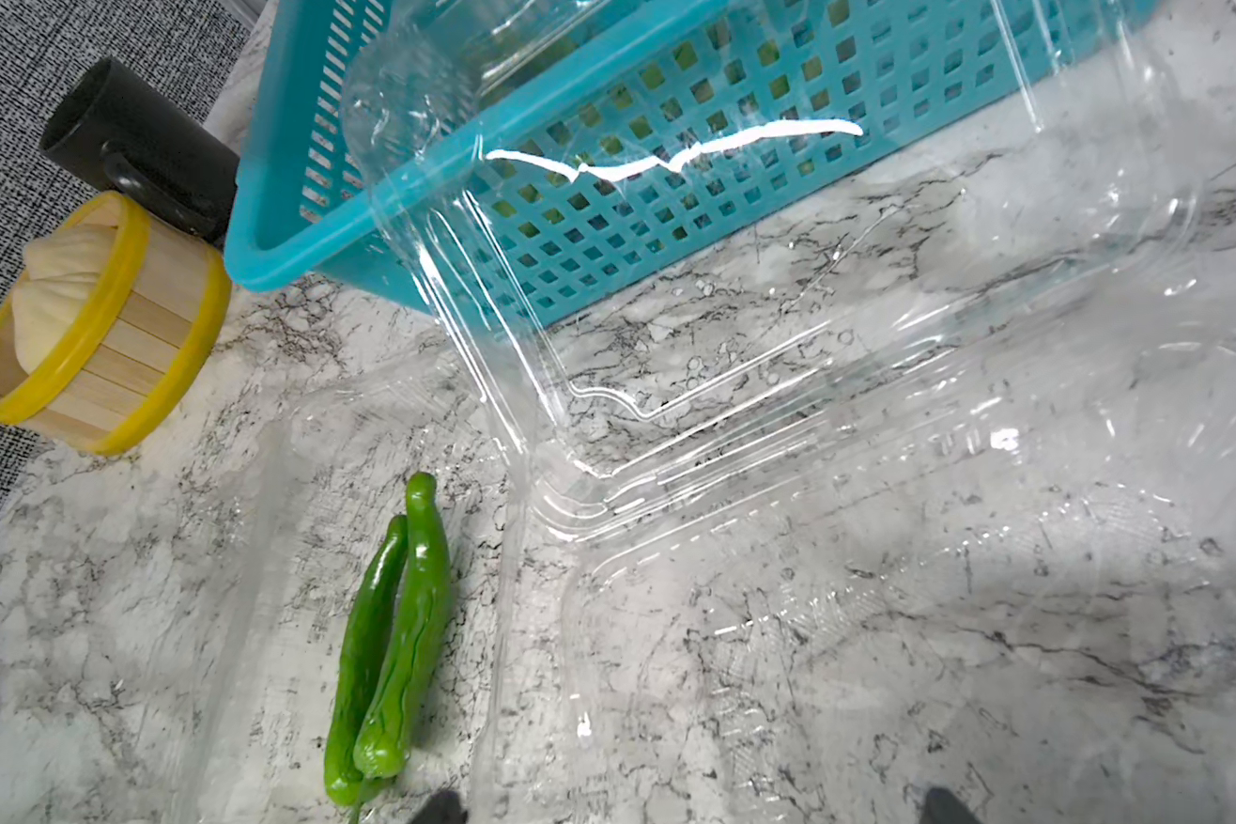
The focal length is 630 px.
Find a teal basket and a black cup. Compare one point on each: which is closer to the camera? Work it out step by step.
Teal basket: pixel (855, 30), depth ≈ 19.3 cm
Black cup: pixel (122, 135), depth ≈ 43.2 cm
Compare the depths: 19.3 < 43.2
Closer: teal basket
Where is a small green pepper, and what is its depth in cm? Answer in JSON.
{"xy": [423, 605], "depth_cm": 24.9}
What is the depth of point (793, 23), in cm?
18.6
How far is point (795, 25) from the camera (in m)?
0.187
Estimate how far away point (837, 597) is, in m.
0.199
